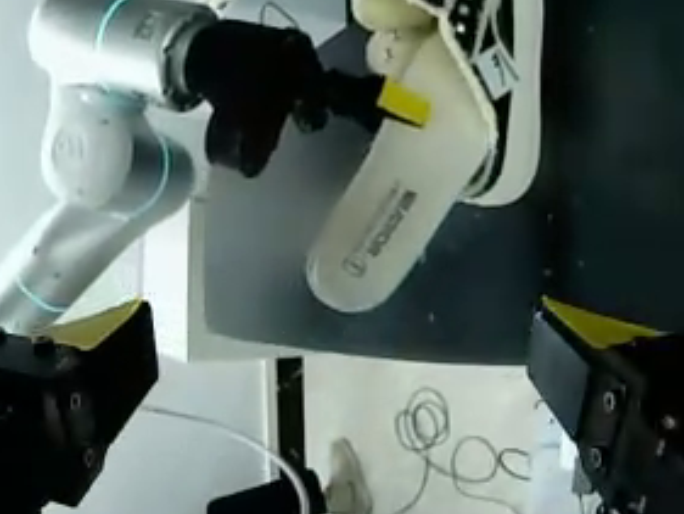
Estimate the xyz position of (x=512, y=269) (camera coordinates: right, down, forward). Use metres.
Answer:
(0.131, 0.013, 0.387)

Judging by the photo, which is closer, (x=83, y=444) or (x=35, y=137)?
(x=83, y=444)

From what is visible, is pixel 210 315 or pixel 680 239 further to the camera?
pixel 210 315

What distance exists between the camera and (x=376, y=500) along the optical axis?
1615 millimetres

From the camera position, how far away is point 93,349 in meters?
0.088

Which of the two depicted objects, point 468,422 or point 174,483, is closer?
point 468,422

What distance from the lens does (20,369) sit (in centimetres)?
7.3

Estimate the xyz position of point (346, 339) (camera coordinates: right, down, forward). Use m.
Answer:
(0.005, 0.090, 0.552)

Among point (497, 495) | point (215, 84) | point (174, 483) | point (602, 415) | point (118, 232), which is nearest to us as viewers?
point (602, 415)

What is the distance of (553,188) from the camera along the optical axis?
14.05 inches

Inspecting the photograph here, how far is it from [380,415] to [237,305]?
998 mm

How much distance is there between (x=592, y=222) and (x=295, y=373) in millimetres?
1733

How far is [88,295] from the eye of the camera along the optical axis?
1.503 m

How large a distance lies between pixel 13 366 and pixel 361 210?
0.972 ft

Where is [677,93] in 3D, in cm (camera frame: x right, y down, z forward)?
(22.3, -9.4, 27.5)

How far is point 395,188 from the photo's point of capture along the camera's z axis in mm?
353

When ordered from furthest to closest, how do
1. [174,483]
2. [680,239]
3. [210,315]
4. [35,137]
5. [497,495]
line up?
[174,483]
[35,137]
[497,495]
[210,315]
[680,239]

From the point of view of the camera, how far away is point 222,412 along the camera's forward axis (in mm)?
1811

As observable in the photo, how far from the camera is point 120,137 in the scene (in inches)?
15.83

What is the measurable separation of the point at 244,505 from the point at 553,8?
58.05 inches

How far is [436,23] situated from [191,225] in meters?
1.055

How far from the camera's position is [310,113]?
39.4cm

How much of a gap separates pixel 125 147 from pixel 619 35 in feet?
1.330
